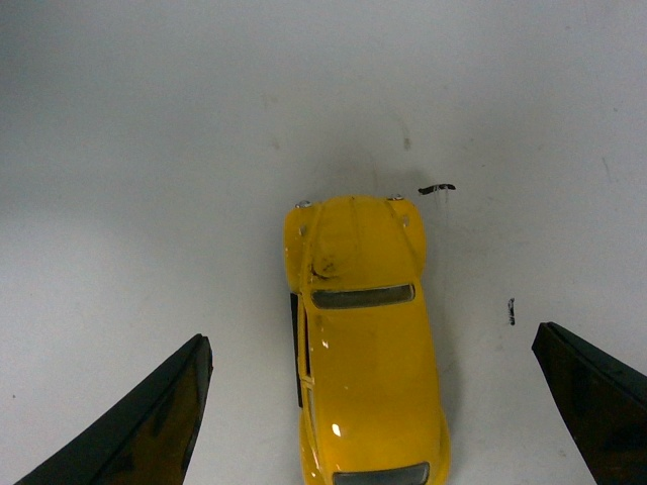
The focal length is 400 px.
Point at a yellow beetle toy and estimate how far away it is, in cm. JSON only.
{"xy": [363, 333], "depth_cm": 11.0}
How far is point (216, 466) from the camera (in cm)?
12.7
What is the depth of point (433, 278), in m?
0.142
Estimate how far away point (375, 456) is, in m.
0.103
